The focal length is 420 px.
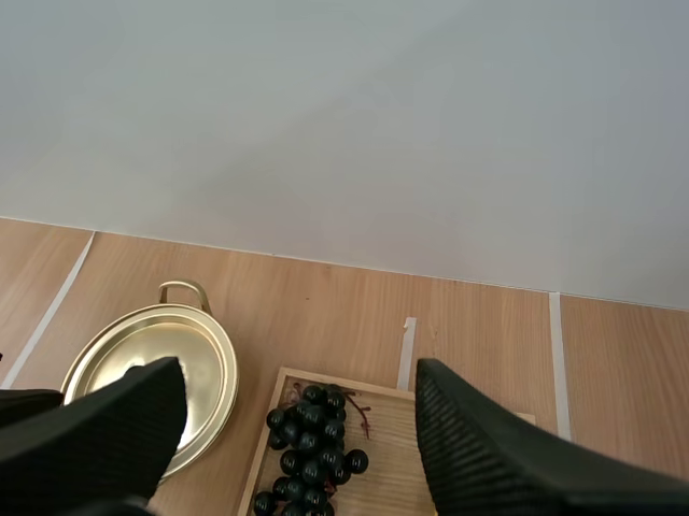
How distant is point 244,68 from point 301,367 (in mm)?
311

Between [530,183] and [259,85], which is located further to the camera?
[530,183]

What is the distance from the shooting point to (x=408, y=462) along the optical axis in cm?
40.4

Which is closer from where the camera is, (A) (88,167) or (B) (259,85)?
(B) (259,85)

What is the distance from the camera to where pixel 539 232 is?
0.412m

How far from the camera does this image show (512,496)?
2.42 inches

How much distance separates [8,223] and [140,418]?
2.289ft

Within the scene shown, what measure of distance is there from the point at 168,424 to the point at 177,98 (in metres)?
0.319

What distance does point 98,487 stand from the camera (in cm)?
7.7

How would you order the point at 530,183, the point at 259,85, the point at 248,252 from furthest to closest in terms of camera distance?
the point at 248,252
the point at 530,183
the point at 259,85

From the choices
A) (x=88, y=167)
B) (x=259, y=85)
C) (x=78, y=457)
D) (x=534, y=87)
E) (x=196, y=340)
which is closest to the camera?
(x=78, y=457)

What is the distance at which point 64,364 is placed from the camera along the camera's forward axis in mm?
489

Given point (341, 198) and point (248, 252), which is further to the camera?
point (248, 252)

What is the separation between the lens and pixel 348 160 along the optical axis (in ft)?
1.236

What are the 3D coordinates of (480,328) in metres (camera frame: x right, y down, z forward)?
(0.154, 0.076, 0.480)

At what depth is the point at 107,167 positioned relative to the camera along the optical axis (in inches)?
17.92

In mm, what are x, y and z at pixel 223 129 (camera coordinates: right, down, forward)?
(-111, -119, 373)

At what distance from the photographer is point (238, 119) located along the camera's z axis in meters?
0.359

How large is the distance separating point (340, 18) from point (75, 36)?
8.22 inches

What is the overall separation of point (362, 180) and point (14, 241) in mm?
532

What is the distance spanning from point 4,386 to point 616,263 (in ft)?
2.273

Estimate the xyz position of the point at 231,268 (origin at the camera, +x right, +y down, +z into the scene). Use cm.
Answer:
(-15.1, 0.8, 54.8)

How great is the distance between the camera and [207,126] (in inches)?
14.66
